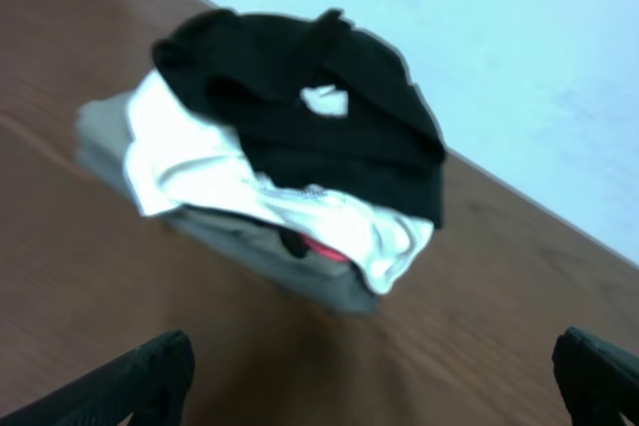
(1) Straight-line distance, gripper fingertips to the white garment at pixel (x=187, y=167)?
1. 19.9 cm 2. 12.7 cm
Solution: 1
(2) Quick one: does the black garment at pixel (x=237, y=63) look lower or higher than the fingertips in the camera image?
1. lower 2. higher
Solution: 2
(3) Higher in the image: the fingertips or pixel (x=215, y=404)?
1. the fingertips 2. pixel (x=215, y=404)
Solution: 1
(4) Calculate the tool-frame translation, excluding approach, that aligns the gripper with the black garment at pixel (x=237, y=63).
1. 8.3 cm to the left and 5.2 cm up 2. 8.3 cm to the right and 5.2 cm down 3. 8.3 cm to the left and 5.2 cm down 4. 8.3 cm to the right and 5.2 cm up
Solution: 1
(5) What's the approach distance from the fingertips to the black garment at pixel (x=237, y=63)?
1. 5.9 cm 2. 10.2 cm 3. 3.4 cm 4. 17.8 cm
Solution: 4
